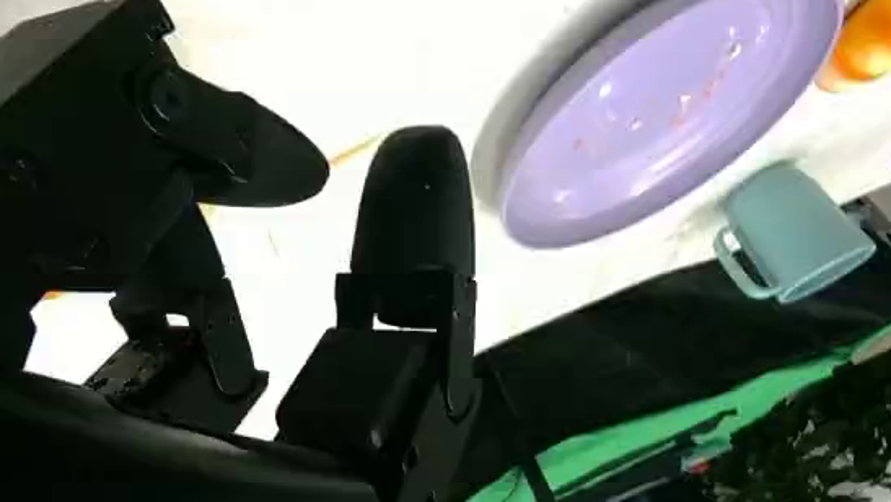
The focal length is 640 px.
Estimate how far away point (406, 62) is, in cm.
26.2
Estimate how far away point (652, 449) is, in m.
1.172
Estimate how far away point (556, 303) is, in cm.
60.9
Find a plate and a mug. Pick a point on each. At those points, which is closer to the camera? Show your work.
Plate: at (668, 98), depth ~ 35.9 cm
Mug: at (790, 235), depth ~ 50.4 cm
Compare the depths: 35.9 < 50.4
Answer: plate
